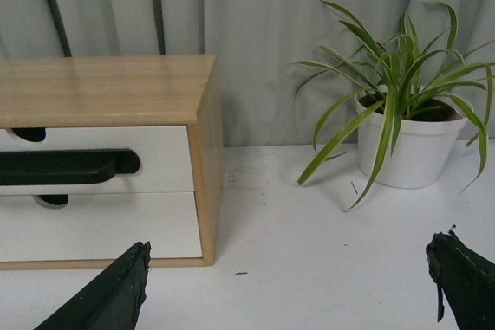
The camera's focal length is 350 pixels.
which way to nudge the arm for the drawer located at (95,226), left or right
Answer: left
How far forward until the jaws are level with the drawer located at (95,226) in inches? Leave out the unit.
Answer: 9.1
